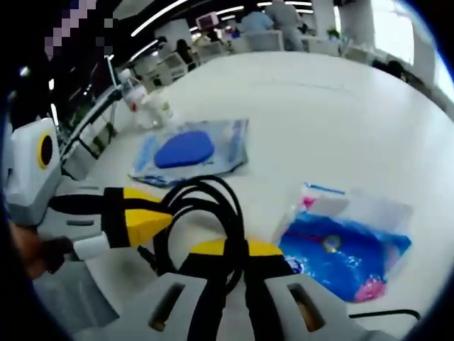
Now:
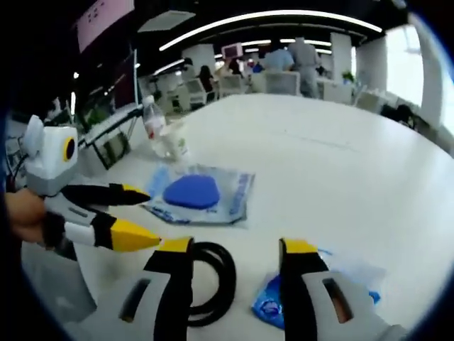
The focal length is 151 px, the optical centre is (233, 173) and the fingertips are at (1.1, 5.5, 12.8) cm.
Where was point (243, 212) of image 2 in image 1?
[243, 156]
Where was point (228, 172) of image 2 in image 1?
[220, 122]
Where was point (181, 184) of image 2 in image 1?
[171, 145]
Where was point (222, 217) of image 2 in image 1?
[220, 167]
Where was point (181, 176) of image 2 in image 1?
[170, 137]
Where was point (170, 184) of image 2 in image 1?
[160, 148]
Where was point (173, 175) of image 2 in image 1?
[162, 140]
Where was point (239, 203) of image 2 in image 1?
[237, 149]
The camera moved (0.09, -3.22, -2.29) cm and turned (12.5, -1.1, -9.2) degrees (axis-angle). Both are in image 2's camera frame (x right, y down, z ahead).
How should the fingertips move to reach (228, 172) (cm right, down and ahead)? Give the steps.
Same point in image 1: (220, 122)
Lens distortion: too large to triangulate
Depth by eye ≈ 28.7 cm
Right of the camera ≈ -1.1 cm
Down from the camera ≈ -0.3 cm
From the fingertips = (right, down, depth) − fingertips = (-1.1, -0.3, 28.7) − (1.1, 5.5, 12.8) = (-2.2, -5.8, 15.9) cm
If I closed now, would that point be between the fingertips? no
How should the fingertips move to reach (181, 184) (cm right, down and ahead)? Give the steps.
Same point in image 1: (171, 145)
Lens distortion: too large to triangulate
Depth by eye ≈ 27.8 cm
Right of the camera ≈ -10.1 cm
Down from the camera ≈ 2.1 cm
From the fingertips = (right, down, depth) − fingertips = (-10.1, 2.1, 27.8) − (1.1, 5.5, 12.8) = (-11.2, -3.4, 15.0) cm
If I closed now, would that point be between the fingertips? no
